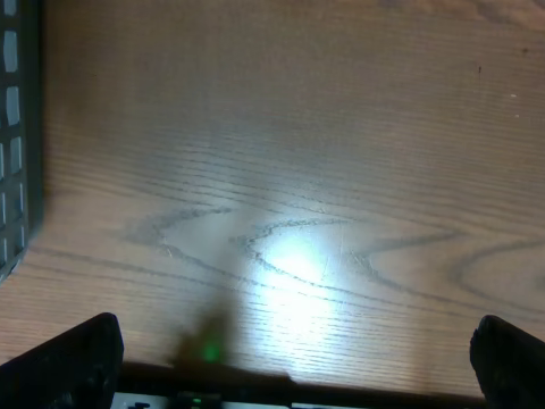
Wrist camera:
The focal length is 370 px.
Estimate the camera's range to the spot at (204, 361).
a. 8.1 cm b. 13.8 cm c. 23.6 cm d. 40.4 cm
d.
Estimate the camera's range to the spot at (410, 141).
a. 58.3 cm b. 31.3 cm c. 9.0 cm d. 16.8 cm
b.
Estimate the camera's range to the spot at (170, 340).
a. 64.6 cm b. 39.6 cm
b.
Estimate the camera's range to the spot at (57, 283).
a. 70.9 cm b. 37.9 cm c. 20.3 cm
b.
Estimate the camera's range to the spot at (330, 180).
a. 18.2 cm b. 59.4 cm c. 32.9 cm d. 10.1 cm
c.
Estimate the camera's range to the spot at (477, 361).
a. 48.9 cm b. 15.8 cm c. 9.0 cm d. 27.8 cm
c.
